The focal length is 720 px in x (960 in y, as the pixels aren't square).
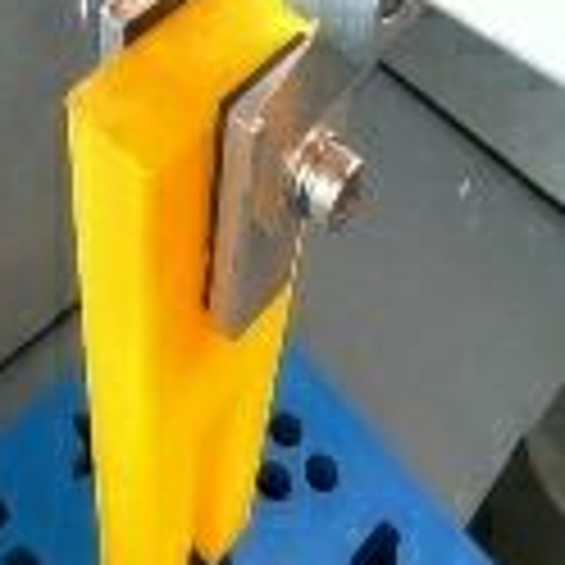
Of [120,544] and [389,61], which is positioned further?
[389,61]

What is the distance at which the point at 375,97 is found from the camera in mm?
642

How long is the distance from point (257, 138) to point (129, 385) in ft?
0.169

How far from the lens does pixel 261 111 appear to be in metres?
0.117

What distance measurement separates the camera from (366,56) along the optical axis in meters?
0.112

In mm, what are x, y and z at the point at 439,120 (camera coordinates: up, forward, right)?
(99, 639, 126)

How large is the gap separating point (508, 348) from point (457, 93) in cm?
19.3

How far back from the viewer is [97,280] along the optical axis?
136 millimetres

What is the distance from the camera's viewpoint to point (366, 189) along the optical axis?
58.0cm

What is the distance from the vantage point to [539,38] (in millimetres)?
78

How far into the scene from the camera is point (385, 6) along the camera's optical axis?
108mm

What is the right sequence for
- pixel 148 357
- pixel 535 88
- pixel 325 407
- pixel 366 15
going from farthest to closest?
pixel 535 88 → pixel 325 407 → pixel 148 357 → pixel 366 15

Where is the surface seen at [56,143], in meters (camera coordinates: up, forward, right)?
(0.068, 0.453, -0.145)

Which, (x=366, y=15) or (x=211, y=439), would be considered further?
(x=211, y=439)

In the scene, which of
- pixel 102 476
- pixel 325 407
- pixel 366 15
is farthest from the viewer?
pixel 325 407

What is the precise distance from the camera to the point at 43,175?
0.447 m

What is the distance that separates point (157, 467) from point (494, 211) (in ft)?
1.546

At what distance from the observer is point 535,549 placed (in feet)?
1.330

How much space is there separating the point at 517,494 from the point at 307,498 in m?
0.114

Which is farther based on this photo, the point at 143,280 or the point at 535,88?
the point at 535,88

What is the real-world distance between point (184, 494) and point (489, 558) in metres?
0.298

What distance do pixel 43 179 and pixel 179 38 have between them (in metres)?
0.343

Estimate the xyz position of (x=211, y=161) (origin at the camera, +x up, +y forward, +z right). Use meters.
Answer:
(0.015, 0.125, -0.012)
